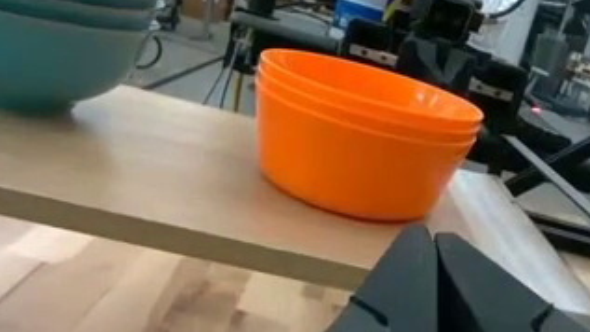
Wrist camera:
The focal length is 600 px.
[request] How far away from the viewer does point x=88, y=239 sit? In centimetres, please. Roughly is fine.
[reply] Estimated at 53 centimetres.
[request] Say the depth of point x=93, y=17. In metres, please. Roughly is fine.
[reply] 0.31 metres from the camera.
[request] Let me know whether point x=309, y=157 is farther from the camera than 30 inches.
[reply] No
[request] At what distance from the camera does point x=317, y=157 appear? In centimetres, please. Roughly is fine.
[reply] Around 29 centimetres.
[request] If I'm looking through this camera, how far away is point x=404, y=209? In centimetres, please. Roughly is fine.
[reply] Close to 30 centimetres.
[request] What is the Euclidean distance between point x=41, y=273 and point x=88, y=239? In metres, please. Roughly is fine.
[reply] I'd say 0.06 metres.
